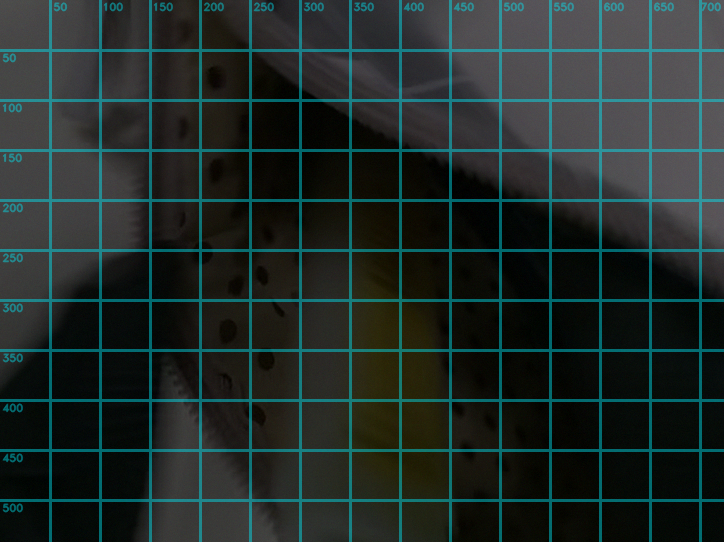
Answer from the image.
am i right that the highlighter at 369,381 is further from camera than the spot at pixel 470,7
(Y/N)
N

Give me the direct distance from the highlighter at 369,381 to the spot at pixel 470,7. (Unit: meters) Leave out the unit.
0.161

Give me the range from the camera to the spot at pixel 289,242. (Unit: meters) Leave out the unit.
0.108

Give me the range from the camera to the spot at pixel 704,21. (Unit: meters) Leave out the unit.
0.279

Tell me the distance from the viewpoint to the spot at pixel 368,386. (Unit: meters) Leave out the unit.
0.091

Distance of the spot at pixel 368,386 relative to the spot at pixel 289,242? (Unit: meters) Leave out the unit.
0.029

